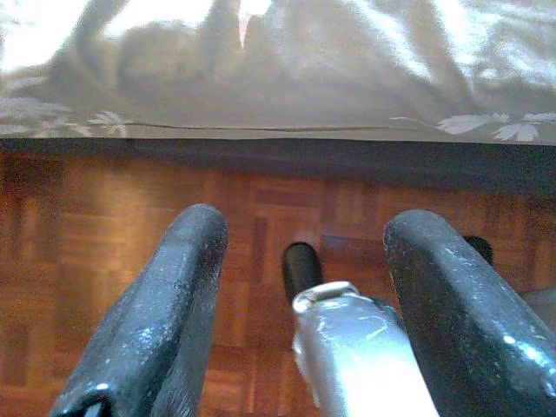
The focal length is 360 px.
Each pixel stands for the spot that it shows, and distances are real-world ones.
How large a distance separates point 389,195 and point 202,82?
0.544 meters

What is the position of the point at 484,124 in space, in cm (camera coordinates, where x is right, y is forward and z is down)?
(17.9, 29.9, -7.4)

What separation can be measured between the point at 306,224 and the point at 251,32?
20.34 inches

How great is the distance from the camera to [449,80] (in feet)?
0.835

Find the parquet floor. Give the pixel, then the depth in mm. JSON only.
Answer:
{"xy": [78, 234], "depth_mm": 742}

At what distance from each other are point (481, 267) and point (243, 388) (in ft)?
2.526

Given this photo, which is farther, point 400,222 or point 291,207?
point 291,207

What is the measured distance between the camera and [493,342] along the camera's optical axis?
0.056 meters

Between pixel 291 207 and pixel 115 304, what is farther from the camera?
pixel 291 207

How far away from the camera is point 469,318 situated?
0.061m

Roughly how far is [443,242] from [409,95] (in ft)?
0.720

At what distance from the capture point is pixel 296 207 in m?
0.730

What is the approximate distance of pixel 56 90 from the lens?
28.3 centimetres

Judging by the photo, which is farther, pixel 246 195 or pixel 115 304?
pixel 246 195

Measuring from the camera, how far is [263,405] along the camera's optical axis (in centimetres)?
73.1

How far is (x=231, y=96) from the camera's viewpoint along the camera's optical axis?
288 millimetres

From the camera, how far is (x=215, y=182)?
733mm

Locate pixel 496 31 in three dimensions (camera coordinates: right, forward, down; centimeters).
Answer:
(15.1, 23.7, -12.4)
